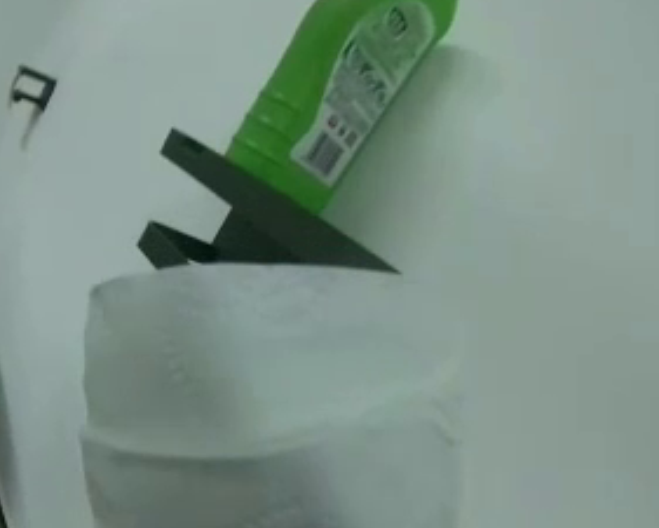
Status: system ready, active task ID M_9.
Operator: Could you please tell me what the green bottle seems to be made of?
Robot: It seems to be plastic.
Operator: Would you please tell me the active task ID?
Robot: The active task ID is M_9.
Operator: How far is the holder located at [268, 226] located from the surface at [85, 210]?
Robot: 49.1 centimetres
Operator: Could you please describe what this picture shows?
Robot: A green bottle with a printed label rests against a dark bracket-like piece, with a large white roll-like object in front and a small dark fixture on the pale surface to the left.
